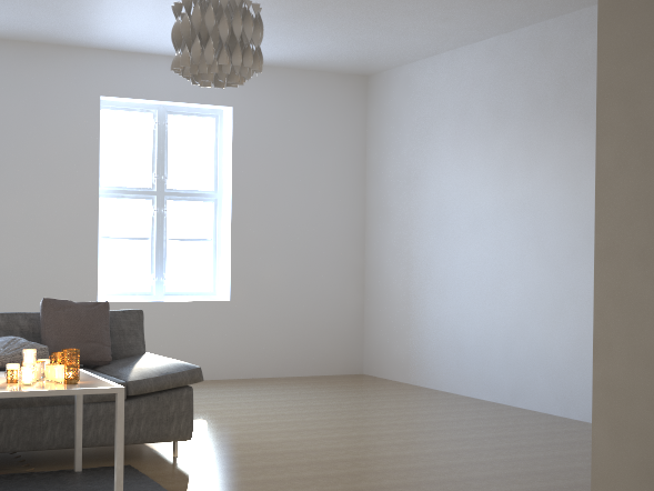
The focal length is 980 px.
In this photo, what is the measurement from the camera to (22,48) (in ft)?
25.5

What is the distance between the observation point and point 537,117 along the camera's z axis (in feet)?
23.8

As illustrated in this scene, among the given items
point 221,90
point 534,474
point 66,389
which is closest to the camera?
point 66,389

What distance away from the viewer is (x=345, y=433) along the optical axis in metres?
6.05

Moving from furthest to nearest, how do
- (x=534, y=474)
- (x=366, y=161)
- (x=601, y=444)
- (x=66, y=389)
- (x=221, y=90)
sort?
(x=366, y=161) → (x=221, y=90) → (x=534, y=474) → (x=66, y=389) → (x=601, y=444)

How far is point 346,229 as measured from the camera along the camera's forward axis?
30.2ft

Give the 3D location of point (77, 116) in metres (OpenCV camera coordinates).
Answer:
(-2.05, -1.07, 7.98)

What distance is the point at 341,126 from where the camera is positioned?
919 centimetres

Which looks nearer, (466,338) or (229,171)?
(466,338)

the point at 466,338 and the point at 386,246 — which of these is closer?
the point at 466,338

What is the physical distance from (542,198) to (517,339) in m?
1.05

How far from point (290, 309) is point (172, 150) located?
1777 millimetres

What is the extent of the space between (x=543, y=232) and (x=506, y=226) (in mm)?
401

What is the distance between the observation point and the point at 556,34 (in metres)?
7.11

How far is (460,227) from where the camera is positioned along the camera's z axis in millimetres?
8031

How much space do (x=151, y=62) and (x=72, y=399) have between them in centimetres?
418

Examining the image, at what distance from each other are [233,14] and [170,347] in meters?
5.08

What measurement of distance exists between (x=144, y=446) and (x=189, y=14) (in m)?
2.69

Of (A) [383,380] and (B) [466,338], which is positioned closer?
(B) [466,338]

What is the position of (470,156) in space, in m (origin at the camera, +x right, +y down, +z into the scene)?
(1.12, -0.71, 7.94)

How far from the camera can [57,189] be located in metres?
7.89

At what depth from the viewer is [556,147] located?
7.08 m

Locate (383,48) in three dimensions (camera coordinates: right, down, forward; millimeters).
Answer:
(453, -1600, 8097)
